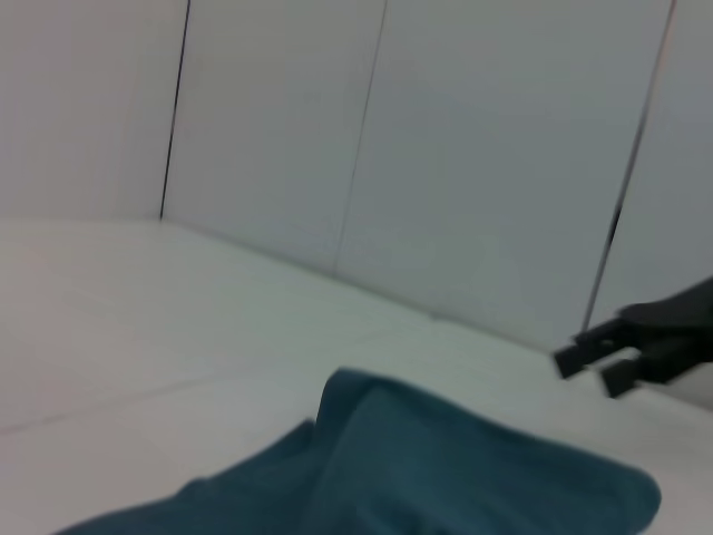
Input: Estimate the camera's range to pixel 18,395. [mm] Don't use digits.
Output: four hundred ninety-six millimetres
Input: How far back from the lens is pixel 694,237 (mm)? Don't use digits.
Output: seven hundred seventy-five millimetres
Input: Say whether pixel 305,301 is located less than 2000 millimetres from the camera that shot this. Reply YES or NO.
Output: YES
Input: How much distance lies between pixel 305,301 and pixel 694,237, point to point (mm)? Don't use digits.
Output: four hundred seventy millimetres
